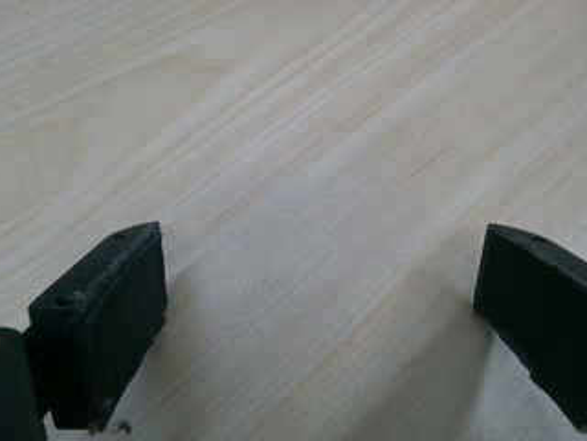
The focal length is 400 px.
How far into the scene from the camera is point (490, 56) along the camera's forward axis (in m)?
0.152

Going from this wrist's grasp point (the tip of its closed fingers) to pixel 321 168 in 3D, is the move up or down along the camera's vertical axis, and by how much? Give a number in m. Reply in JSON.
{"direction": "up", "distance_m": 0.024}

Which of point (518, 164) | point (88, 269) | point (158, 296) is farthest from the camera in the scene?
point (518, 164)

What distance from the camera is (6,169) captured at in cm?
12.4

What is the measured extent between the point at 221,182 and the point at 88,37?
8.7cm

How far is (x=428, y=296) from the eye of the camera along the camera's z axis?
0.109 meters

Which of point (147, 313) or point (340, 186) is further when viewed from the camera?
point (340, 186)

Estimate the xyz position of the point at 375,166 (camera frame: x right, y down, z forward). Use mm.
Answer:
(26, -17, 128)

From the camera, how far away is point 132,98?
0.139 metres

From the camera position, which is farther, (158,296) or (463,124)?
(463,124)

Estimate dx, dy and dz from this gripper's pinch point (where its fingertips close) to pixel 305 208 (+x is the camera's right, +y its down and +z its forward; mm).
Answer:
(-4, -11, 6)

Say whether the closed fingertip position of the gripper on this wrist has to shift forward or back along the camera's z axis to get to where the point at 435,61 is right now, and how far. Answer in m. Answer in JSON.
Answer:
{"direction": "forward", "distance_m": 0.036}

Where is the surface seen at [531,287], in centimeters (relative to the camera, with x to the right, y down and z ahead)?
(4.5, 1.3, 7.5)

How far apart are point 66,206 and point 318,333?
83mm

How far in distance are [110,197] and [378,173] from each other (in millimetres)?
83

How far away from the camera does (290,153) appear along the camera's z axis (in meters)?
0.129

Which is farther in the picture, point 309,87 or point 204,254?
point 309,87

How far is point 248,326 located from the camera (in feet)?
0.341

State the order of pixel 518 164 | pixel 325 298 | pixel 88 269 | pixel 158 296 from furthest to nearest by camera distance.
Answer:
pixel 518 164
pixel 325 298
pixel 158 296
pixel 88 269

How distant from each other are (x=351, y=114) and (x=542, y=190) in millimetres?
65

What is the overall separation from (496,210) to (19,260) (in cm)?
14.0

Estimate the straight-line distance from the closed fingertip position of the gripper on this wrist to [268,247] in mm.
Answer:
15

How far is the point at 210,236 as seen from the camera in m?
0.115

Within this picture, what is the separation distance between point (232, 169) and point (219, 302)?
0.139ft

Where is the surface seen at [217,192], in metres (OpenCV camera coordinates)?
(-0.023, -0.009, 0.122)

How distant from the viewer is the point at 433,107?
0.458 feet

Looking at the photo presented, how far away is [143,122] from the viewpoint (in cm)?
13.4
